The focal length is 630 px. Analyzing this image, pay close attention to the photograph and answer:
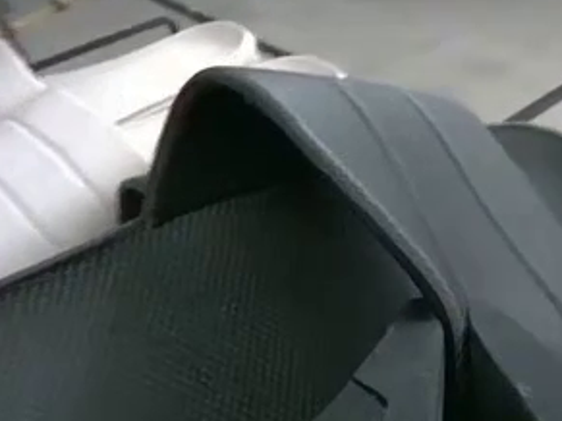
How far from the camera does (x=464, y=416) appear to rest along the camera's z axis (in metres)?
0.09

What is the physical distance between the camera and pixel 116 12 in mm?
3499

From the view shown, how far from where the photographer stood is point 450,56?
8.157 feet

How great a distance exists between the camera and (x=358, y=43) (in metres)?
2.73

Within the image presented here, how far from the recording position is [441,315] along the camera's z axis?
0.312ft

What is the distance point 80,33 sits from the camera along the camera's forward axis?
3.35 metres

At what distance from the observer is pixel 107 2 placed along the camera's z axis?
143.98 inches
